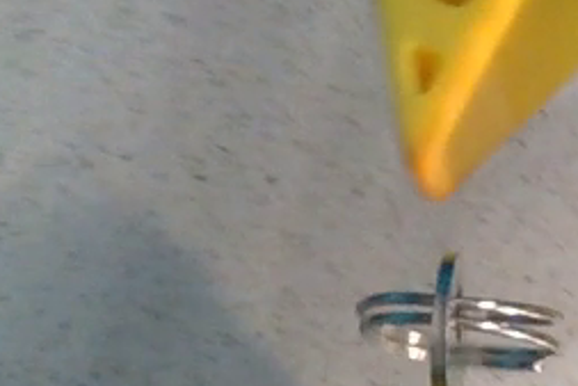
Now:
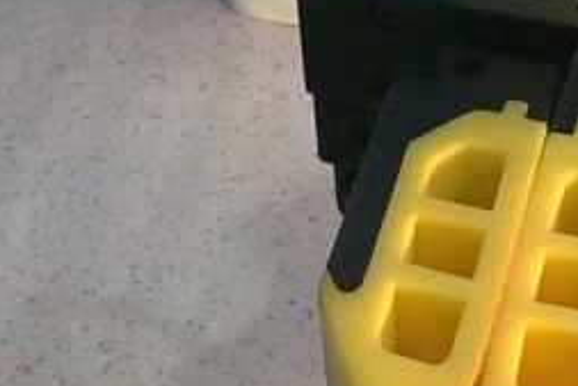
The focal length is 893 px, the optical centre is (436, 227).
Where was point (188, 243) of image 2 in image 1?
hidden
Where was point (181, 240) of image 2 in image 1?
hidden
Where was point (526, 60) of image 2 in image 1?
moved
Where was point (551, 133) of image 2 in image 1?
moved
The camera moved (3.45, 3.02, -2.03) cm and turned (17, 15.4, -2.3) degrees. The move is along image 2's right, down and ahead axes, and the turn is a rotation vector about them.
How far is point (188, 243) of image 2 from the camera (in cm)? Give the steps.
In image 1: hidden, so can't triangulate
Depth: about 40.7 cm
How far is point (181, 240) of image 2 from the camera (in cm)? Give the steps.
In image 1: hidden, so can't triangulate
Depth: about 40.8 cm
